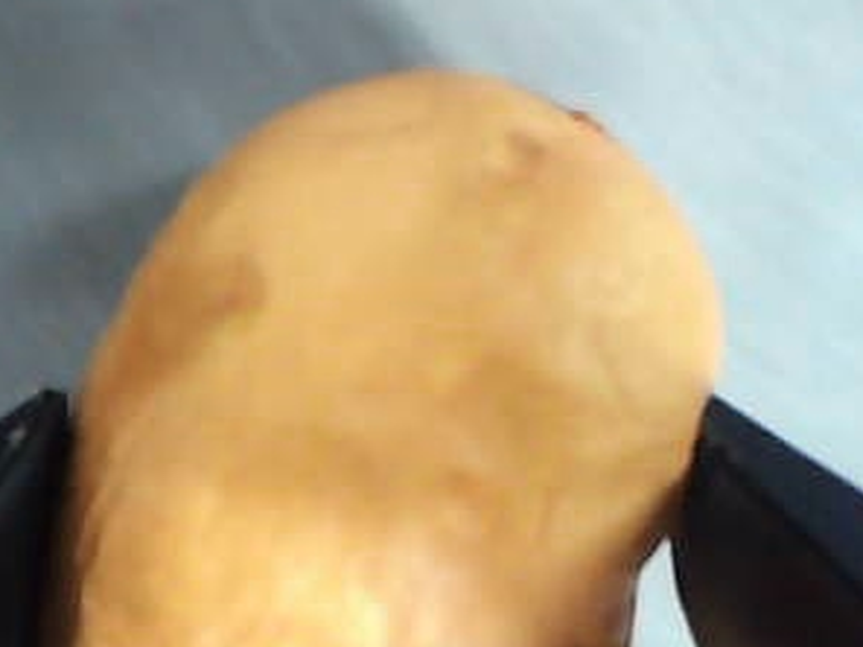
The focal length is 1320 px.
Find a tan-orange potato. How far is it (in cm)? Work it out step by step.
Position in the image: (403, 371)
Edge pixels: (80, 431), (652, 549)
Size in pixels = sqrt((652 - 80)**2 + (549 - 431)**2) = 584 px
Physical size ~ 4.7 cm
Depth = focal length * physical size / size in pixels = 1320 * 4.7 / 584 = 10.6 cm
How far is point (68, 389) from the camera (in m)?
0.16
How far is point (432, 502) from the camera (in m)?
0.10
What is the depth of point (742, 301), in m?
0.17
